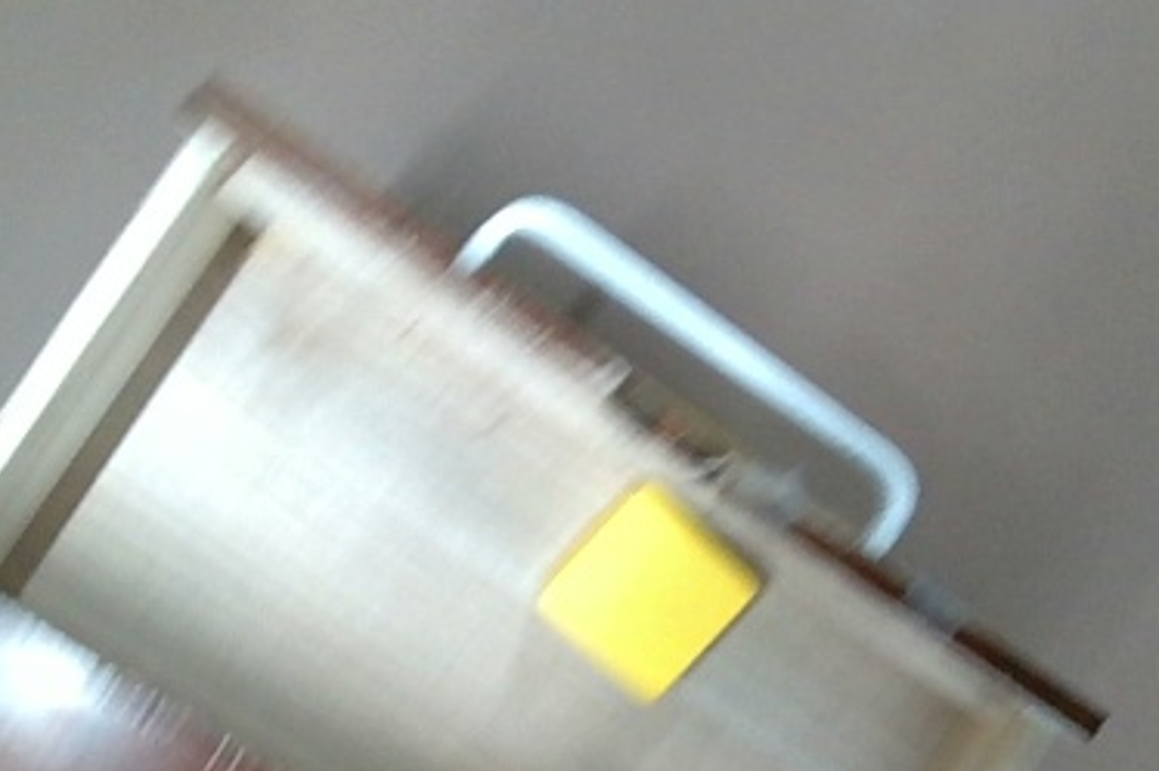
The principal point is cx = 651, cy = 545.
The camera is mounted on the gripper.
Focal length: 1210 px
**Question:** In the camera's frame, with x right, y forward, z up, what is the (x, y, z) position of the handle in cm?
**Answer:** (7.8, 41.1, 2.8)

